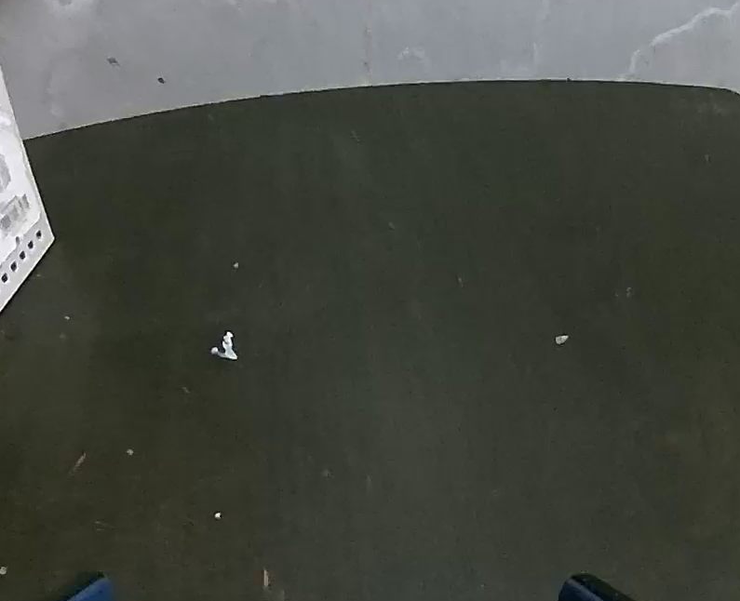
[request] Work out how far the surface at x=492, y=157 is from the camera's viewpoint.
[reply] 42.3 centimeters.
[request] Work out how far the surface at x=506, y=521 is from the camera's viewpoint.
[reply] 23.1 centimeters.
[request] Work out how far the surface at x=116, y=350 is from the camera's viewpoint.
[reply] 30.5 centimeters.
[request] Work out how far the surface at x=273, y=485 is from the camera's viewpoint.
[reply] 24.6 centimeters.
